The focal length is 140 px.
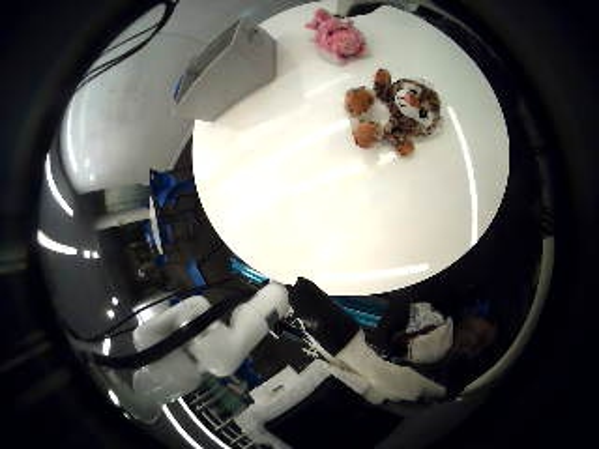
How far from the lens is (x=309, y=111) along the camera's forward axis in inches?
9.90

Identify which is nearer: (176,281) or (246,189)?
(246,189)

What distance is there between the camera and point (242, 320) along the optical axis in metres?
0.252

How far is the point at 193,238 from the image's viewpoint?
7.857ft

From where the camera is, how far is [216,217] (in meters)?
0.474

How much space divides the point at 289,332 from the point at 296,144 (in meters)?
0.823

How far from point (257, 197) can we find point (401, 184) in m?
0.321

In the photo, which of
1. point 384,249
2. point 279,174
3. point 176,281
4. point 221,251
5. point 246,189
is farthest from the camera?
point 176,281

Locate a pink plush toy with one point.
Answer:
[337,38]

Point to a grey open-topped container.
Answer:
(229,70)

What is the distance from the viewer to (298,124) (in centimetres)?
26.9

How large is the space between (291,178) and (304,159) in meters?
0.049

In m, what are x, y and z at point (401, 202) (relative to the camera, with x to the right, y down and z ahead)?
(0.175, -0.030, 0.204)

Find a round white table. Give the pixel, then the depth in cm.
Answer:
[337, 216], 26.4 cm

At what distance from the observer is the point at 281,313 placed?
0.317 metres

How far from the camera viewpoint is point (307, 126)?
0.260 meters

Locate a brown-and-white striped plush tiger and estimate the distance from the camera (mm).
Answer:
(394, 115), 147 mm

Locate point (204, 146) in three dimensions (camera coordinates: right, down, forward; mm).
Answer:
(-374, -299, 462)

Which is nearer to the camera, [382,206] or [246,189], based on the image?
[382,206]

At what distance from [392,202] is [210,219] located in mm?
579

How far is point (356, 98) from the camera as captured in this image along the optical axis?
0.421 feet
